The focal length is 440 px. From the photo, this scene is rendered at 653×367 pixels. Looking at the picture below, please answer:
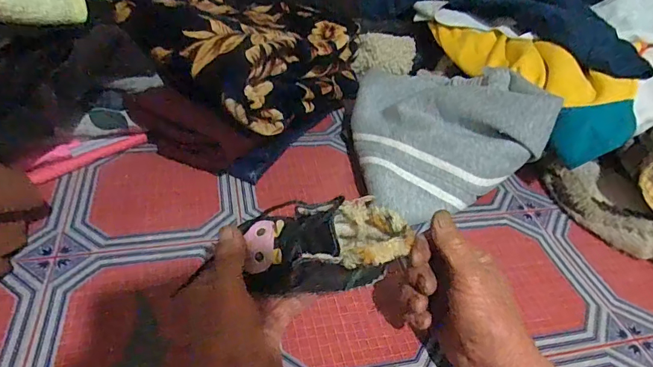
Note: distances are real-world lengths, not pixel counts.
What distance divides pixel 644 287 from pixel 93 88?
62.3 centimetres

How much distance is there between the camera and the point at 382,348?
1.183ft

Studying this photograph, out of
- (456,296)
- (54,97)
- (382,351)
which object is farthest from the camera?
(54,97)

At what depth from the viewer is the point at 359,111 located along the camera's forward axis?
22.75 inches

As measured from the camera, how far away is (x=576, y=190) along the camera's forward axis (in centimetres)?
51.4

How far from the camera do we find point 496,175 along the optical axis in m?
0.488

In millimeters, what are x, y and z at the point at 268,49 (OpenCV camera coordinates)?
(-56, -130, 430)

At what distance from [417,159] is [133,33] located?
35.1 cm

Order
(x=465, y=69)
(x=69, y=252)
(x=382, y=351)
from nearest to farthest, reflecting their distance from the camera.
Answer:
1. (x=382, y=351)
2. (x=69, y=252)
3. (x=465, y=69)

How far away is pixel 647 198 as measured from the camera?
0.459 m

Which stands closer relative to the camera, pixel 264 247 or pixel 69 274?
pixel 264 247

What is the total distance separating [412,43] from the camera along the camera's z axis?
0.747 metres

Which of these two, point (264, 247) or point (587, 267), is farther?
point (587, 267)

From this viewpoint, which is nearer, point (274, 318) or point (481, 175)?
point (274, 318)

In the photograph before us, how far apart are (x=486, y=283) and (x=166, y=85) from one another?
416 mm

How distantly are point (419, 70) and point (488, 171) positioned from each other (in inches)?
12.96

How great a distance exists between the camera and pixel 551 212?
51.6 centimetres

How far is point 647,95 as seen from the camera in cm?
48.6

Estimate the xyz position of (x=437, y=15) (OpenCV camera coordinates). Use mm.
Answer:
(181, -276, 725)

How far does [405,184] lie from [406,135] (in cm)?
6.3

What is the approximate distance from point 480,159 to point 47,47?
461 millimetres

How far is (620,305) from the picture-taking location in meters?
0.421

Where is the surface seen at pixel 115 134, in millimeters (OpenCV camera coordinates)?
(-238, -55, 498)
